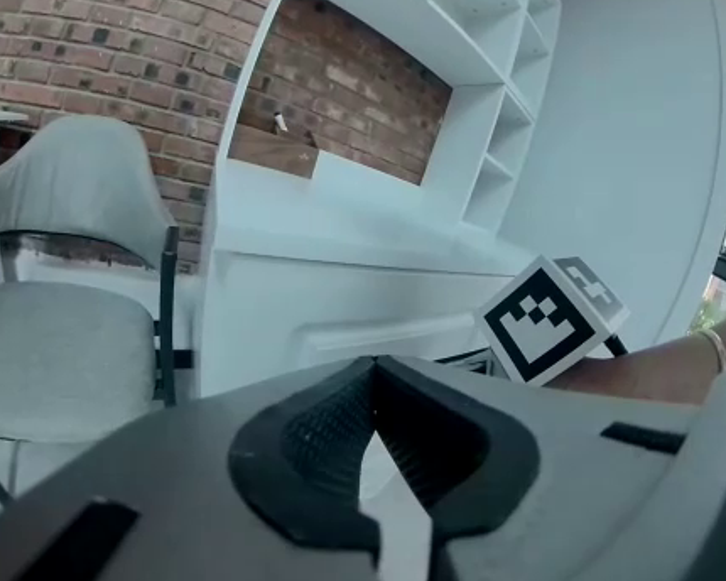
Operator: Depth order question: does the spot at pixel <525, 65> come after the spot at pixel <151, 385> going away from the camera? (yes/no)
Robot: Yes.
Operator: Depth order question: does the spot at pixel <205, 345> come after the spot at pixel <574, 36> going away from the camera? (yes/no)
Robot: No.
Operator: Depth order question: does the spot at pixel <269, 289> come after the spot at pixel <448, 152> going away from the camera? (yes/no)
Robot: No.
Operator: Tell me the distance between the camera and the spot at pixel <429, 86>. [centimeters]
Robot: 78.1
